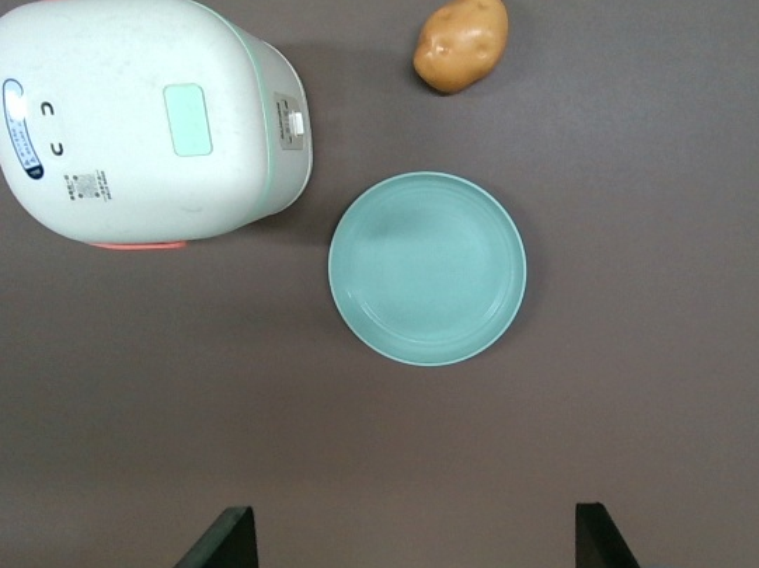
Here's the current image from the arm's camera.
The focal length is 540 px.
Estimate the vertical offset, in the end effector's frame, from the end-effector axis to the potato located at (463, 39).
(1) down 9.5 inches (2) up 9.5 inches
2
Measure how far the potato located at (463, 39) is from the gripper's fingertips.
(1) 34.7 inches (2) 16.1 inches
2
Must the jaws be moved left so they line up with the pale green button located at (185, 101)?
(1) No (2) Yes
2
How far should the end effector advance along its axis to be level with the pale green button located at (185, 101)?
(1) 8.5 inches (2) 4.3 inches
1
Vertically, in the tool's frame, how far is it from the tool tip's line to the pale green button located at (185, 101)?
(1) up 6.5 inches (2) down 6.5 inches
1
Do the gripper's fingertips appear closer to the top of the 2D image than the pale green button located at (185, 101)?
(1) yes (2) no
2
